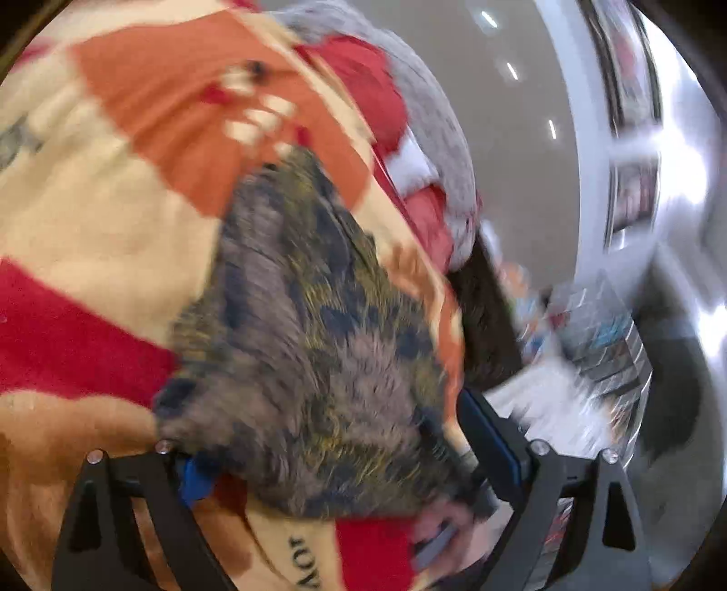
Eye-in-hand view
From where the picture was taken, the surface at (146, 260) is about 3.7 inches away.
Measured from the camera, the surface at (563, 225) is 57.3 inches away.
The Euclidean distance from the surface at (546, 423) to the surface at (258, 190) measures 38.7 inches.
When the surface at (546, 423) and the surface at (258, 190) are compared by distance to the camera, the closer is the surface at (258, 190).
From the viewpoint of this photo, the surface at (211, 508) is 3.4 inches away.
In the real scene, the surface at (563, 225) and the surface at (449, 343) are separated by 65.7 inches, point to point.
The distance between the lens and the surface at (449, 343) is 22.5 inches.
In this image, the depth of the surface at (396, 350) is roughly 12.7 inches.
